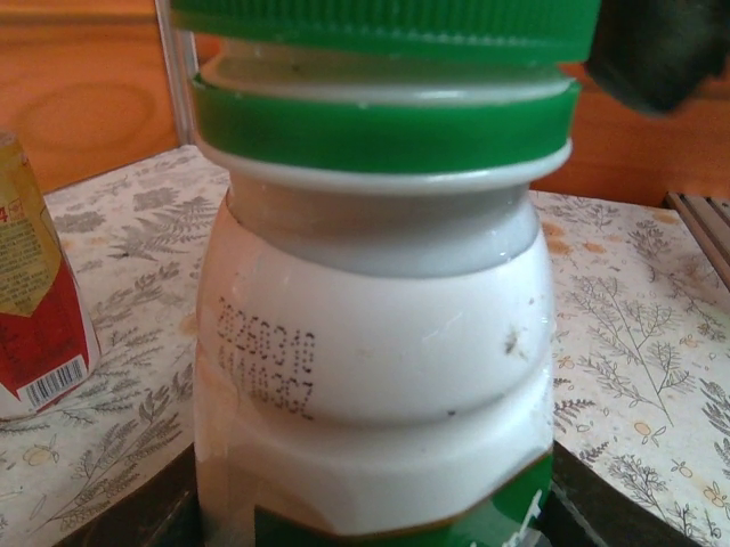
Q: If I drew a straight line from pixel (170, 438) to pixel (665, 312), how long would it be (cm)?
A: 35.7cm or so.
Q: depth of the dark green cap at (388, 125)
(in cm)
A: I'd estimate 4.5cm.
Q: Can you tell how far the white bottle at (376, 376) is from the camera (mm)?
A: 50mm from the camera.
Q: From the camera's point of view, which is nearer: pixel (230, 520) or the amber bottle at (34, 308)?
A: I'd say pixel (230, 520).
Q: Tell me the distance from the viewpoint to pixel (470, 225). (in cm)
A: I'd say 5.2cm.
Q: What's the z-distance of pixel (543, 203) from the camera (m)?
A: Pixel (543, 203) sits about 0.535m away.
